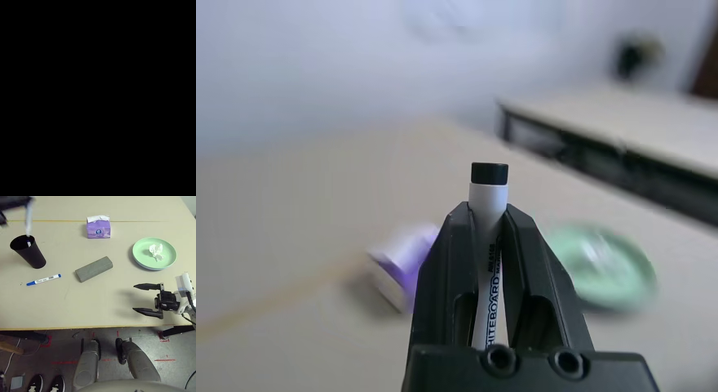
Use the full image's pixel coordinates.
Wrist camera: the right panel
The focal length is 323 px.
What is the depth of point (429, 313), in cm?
7.8
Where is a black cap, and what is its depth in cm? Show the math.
Position in the image: (489, 173)
Edge pixels: (471, 173), (507, 173)
Span in the image = 507 - 471 = 36 px
True span ~ 1.4 cm
Distance from the camera = focal length * true span / span in the image = 323 * 1.4 / 36 = 12.6 cm
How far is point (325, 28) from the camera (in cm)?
97.2
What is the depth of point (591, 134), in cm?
134.5
